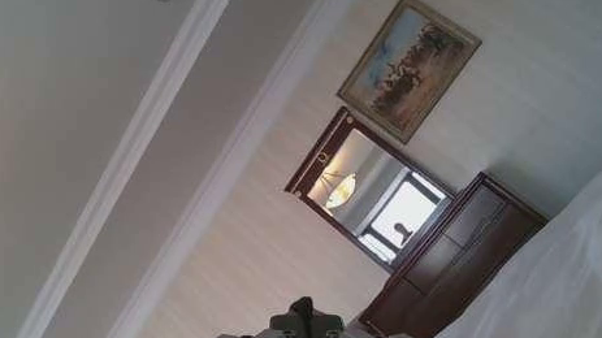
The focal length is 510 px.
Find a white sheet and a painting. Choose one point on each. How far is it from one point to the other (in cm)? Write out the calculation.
White sheet: pixel (589, 316), depth ≈ 56.2 cm
Painting: pixel (419, 52), depth ≈ 335.1 cm
Offset across the image ≈ 128.1 cm
Depth offset = 335.1 - 56.2 = 278.9 cm
Total distance = √(offset across the image² + depth offset²) = √(128.1² + 278.9²) = 306.9 cm
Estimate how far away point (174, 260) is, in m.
4.282
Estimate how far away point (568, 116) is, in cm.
301.9
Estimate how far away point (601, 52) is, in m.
2.921
